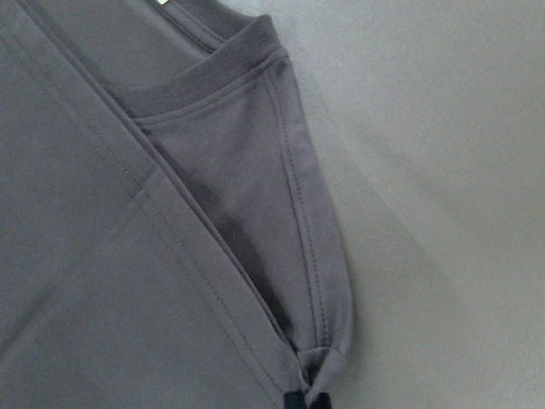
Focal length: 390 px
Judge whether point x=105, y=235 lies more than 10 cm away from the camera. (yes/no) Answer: yes
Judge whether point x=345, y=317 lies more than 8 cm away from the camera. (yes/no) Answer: yes
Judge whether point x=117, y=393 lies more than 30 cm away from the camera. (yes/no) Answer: no
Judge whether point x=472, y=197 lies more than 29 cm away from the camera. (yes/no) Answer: no
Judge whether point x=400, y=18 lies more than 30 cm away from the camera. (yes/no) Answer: no
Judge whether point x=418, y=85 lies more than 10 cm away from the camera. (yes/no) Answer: yes
